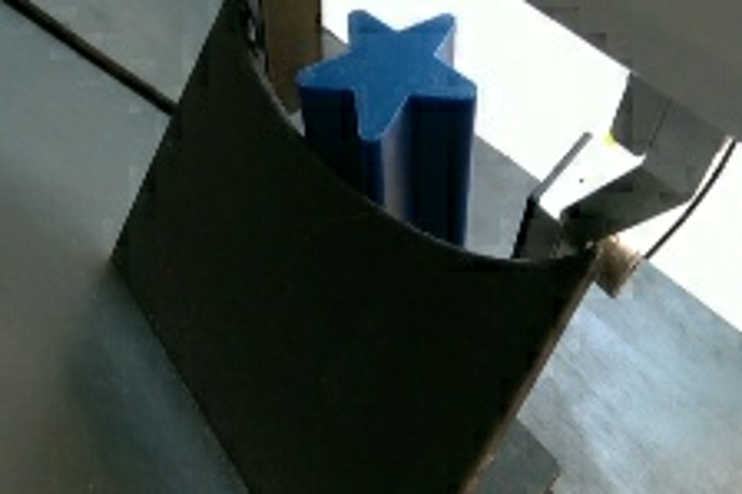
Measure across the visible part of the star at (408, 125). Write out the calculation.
Actual size ~ 4.1 cm
Endpoints: (307, 121), (473, 128)
Size in the image = sqrt((473 - 307)**2 + (128 - 121)**2) = 166 px
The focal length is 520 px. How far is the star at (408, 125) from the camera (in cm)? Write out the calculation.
Depth = focal length * actual size / size in the image = 520 * 4.1 / 166 = 12.8 cm
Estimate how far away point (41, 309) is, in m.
0.118
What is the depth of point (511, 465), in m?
0.182
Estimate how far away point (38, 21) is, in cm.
34.0
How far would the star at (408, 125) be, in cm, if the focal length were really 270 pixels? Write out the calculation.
Depth = focal length * actual size / size in the image = 270 * 4.1 / 166 = 6.7 cm
